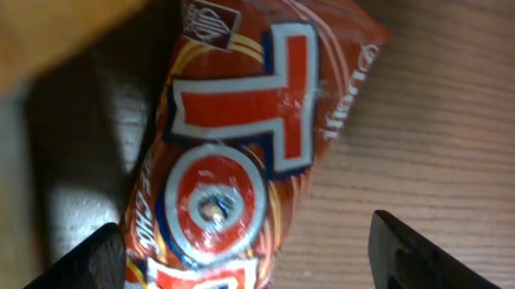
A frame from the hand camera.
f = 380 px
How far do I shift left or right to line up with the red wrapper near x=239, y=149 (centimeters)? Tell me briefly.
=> From here, 0.1cm to the right.
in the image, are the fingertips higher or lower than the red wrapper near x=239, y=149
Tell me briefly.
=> The fingertips are lower in the image.
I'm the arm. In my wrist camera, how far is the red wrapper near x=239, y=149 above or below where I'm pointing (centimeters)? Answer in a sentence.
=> Go 2.7cm up.
